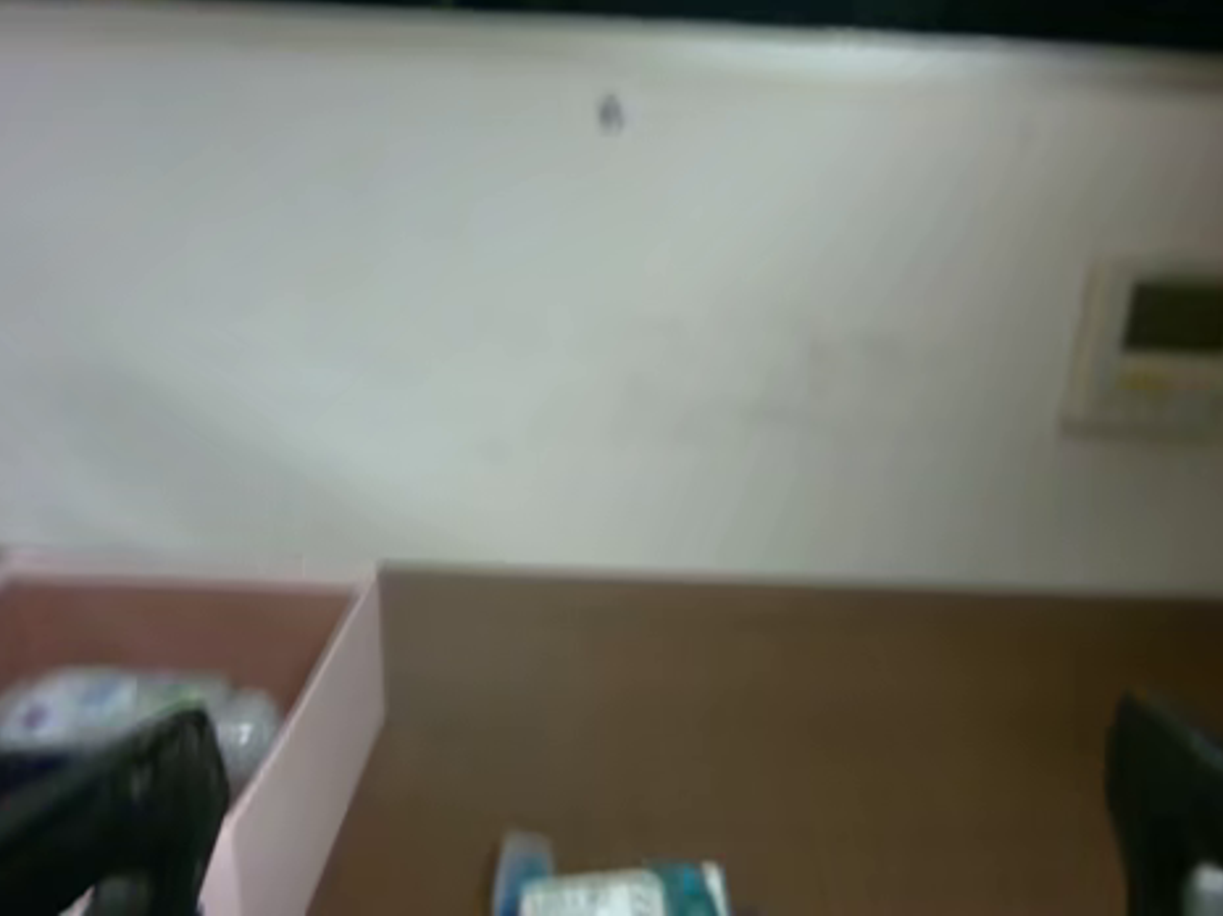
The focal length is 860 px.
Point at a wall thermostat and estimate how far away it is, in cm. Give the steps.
Position in the image: (1176, 325)
Edges: (1166, 433), (1177, 262)
Apparent span = √((1177 - 1166)² + (433 - 262)²) = 171 px
Actual span ≈ 12.6 cm
Depth = focal length · actual span / apparent span = 860 · 12.6 / 171 = 63.4 cm
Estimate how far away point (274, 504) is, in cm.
64.0
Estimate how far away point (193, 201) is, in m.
0.571
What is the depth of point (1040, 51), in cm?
56.1
